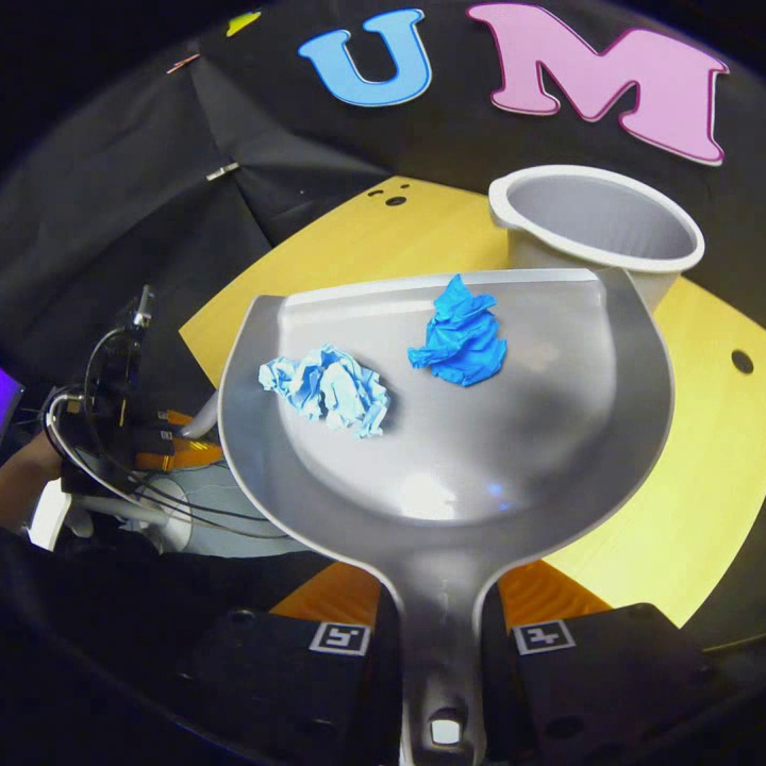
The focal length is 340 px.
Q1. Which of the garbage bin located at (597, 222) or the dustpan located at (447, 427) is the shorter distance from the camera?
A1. The dustpan is closest.

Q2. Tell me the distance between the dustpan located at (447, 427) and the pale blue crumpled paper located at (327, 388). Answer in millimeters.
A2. Best guess: 64 millimeters.

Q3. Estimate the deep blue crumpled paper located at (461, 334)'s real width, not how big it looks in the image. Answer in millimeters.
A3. 43 millimeters or so.

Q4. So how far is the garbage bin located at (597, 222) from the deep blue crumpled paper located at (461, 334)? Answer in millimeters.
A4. Around 310 millimeters.

